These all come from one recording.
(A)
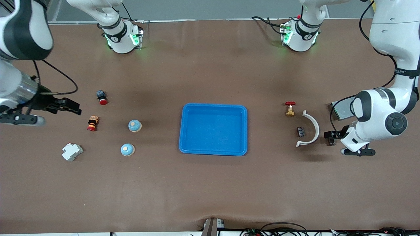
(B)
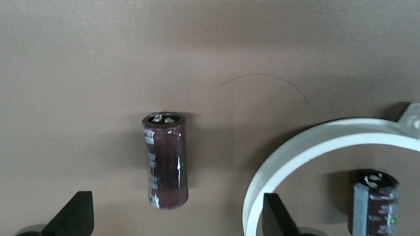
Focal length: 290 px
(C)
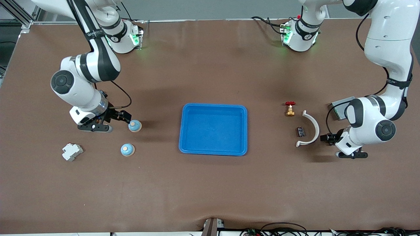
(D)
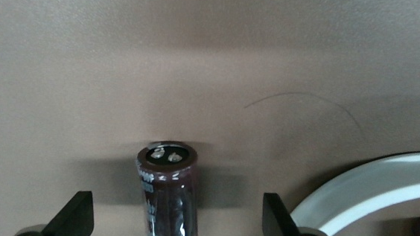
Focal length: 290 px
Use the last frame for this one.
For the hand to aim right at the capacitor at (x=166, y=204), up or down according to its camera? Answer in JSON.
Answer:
{"result": "up"}
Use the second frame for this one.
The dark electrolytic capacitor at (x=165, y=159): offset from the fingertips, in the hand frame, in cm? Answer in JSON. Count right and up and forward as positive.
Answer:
{"right_cm": -0.9, "up_cm": 2.1, "forward_cm": 2.4}
